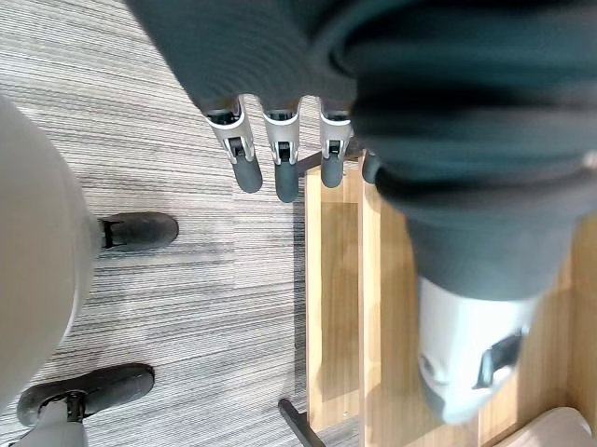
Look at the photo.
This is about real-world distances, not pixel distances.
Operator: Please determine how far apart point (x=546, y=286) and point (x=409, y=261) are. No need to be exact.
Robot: 385 mm.
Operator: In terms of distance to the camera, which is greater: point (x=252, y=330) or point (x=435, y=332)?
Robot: Point (x=252, y=330).
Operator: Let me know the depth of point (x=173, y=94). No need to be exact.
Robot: 520 mm.
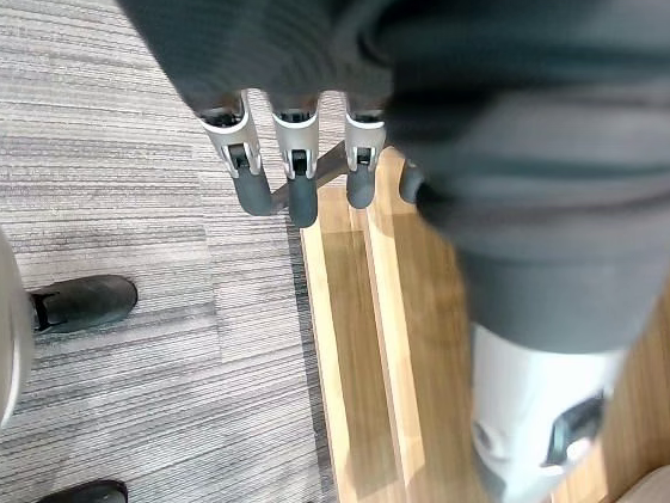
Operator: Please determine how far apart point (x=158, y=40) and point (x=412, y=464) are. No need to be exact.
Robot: 427 mm.
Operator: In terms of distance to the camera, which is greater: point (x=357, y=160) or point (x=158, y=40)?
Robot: Point (x=357, y=160).
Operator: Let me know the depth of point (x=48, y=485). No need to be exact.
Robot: 435 mm.
